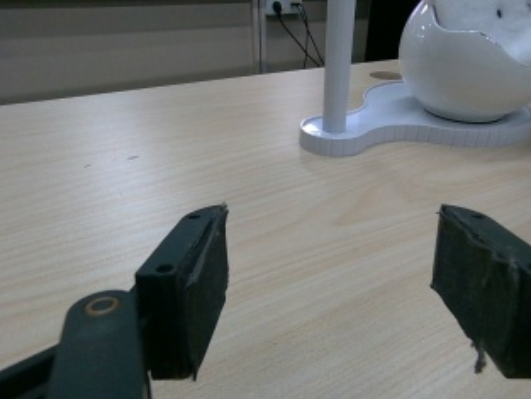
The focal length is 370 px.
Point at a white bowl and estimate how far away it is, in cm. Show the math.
Location: (470, 84)
Edge pixels: (401, 43), (527, 101)
Size in pixels = √((527 − 401)² + (101 − 43)²) = 139 px
Physical size ≈ 11.6 cm
Depth = focal length × physical size ÷ size in pixels = 370 × 11.6 ÷ 139 = 30.9 cm
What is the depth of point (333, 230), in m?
0.21
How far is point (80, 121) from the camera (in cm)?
34.9
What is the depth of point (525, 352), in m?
0.07
